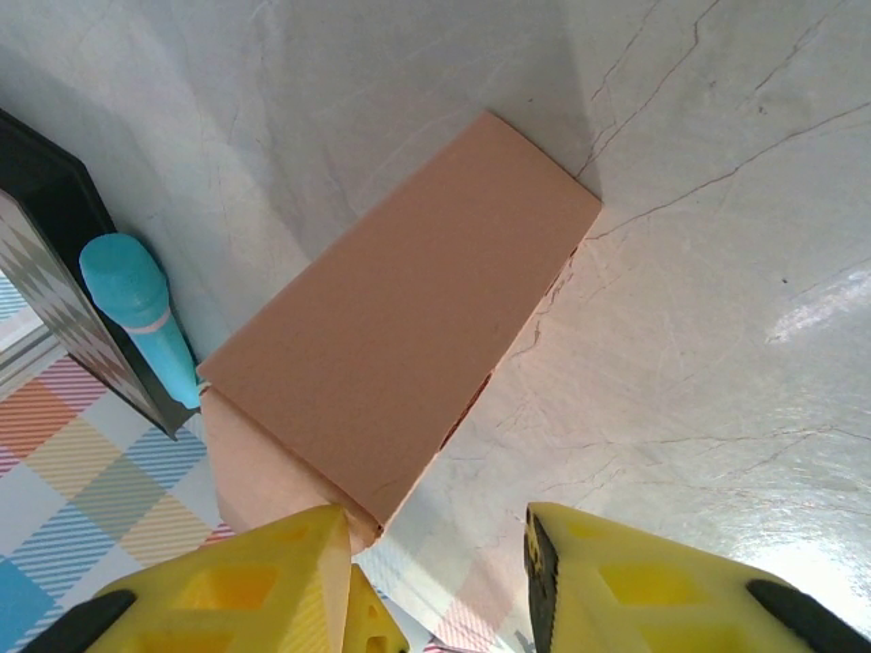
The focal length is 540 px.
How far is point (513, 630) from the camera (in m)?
0.483
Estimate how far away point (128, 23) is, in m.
0.206
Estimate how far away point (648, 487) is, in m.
0.215
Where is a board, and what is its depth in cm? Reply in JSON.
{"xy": [55, 271], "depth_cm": 37.5}
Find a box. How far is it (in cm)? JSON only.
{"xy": [395, 340], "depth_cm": 10.2}
